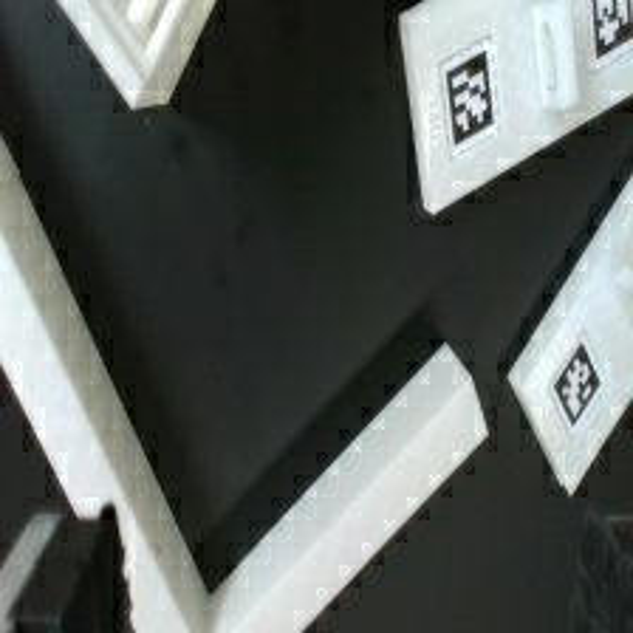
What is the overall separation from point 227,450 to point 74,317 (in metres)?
0.080

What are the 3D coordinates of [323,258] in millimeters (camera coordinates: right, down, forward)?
(1, -15, 225)

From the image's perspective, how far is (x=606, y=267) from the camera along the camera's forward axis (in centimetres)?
23.7

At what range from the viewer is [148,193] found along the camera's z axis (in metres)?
0.208

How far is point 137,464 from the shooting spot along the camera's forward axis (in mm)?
216

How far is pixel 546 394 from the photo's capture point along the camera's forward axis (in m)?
0.243

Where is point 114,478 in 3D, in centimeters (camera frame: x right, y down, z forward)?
(-9.0, 4.1, 19.6)

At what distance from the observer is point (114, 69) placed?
0.470 feet

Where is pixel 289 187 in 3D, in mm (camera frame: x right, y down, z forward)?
(-15, -34, 217)

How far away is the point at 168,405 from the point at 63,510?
59 millimetres

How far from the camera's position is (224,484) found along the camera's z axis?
0.235 meters

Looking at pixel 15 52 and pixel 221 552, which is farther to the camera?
pixel 221 552

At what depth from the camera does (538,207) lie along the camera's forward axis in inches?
9.38

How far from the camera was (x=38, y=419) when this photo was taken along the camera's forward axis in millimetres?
186

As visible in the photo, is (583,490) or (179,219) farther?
(583,490)

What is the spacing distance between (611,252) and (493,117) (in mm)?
81

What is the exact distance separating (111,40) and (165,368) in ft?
0.335

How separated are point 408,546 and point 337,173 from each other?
0.128m

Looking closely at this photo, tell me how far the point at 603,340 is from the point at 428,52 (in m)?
0.133

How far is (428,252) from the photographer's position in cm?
23.3
